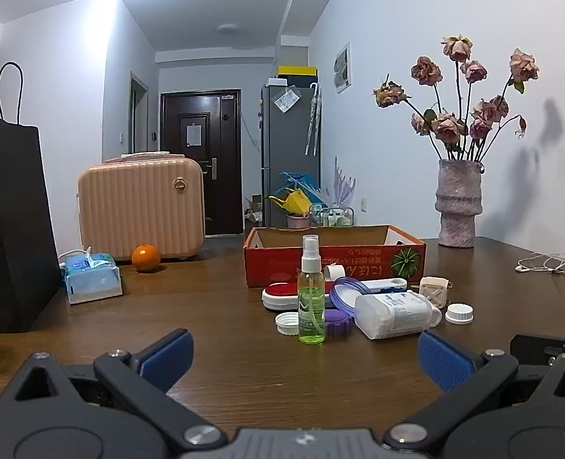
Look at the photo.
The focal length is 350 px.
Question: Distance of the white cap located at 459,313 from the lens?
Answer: Approximately 16.9 inches.

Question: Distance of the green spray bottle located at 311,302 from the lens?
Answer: Approximately 15.6 inches.

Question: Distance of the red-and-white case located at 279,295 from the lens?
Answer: Approximately 19.8 inches.

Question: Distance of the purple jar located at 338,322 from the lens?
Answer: Approximately 16.8 inches.

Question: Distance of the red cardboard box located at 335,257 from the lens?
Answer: Approximately 23.9 inches.

